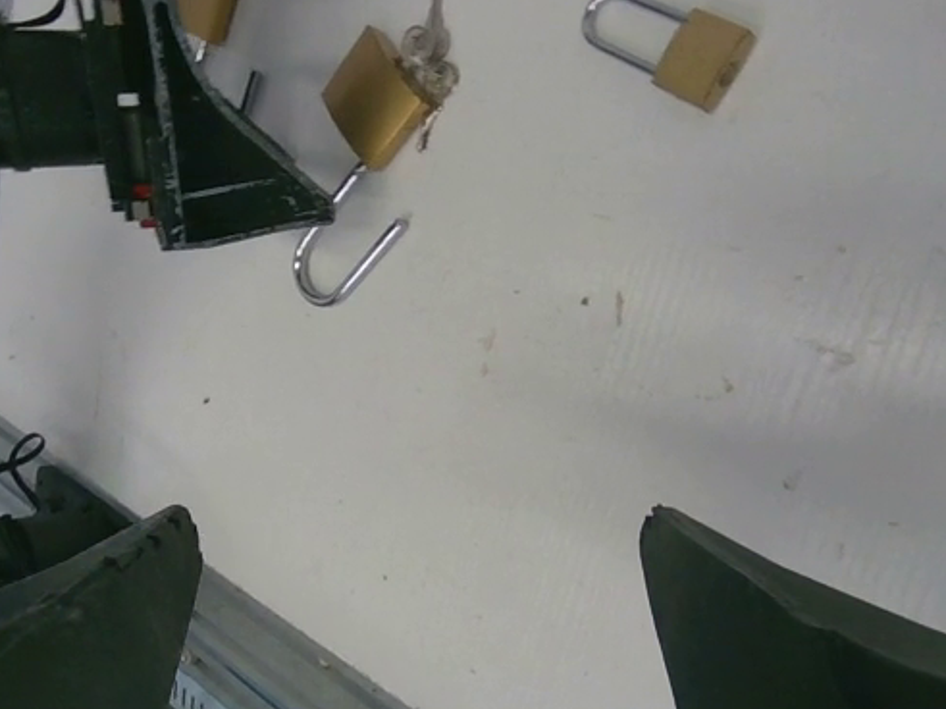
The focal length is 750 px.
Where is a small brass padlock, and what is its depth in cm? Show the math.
Position in the image: (376, 103)
Opposite edges: (337, 126), (410, 72)
Apparent span = √((410 − 337)² + (126 − 72)²) = 91 px
True span ≈ 4.8 cm
Distance = focal length × true span ÷ apparent span = 750 × 4.8 ÷ 91 = 39.6 cm
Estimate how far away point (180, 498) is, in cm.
52.8
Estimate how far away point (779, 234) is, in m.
0.28
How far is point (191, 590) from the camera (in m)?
0.14
